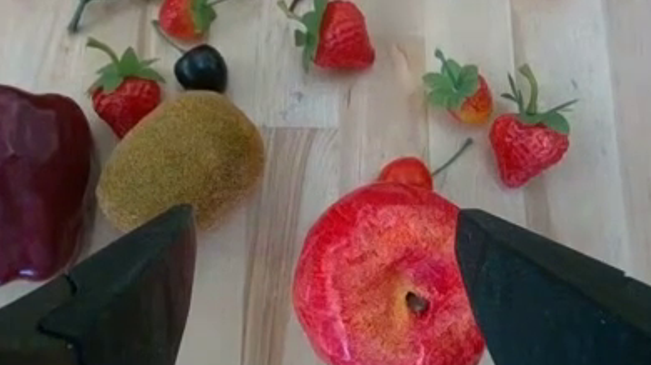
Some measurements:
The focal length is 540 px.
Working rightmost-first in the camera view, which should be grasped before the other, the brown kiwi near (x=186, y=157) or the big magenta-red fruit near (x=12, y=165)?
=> the brown kiwi
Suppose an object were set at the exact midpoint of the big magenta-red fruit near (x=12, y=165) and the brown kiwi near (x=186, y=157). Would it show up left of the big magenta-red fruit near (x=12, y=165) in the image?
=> no
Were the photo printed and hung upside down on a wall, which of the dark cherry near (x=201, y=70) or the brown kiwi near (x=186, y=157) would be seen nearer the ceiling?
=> the brown kiwi
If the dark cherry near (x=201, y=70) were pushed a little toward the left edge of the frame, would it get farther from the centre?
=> yes
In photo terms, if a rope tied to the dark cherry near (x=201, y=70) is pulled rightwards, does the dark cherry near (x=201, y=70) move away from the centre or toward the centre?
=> toward the centre
